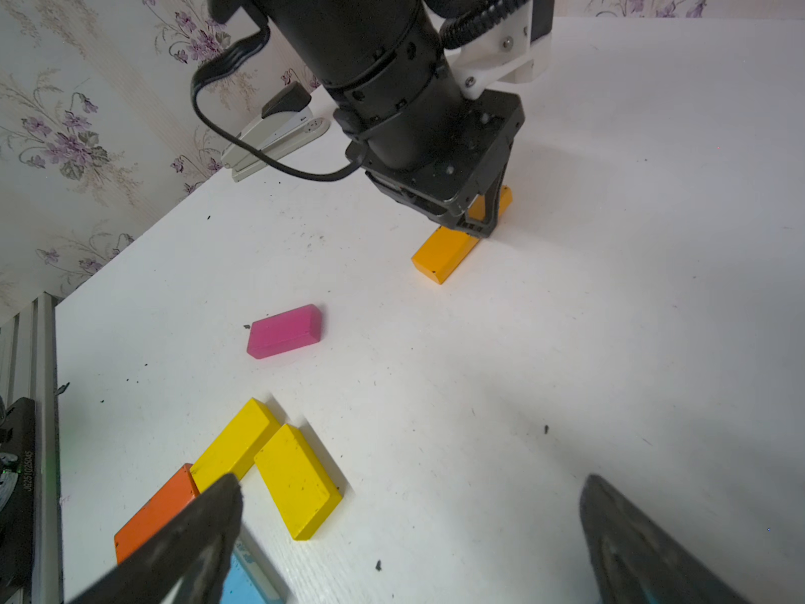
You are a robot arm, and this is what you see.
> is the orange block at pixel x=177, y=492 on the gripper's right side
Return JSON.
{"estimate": false}
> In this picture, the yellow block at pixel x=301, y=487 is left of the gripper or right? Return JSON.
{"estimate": "left"}
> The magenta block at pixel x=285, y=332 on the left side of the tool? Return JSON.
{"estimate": true}
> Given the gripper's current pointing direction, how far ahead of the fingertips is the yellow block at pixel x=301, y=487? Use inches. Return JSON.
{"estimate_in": 2.9}
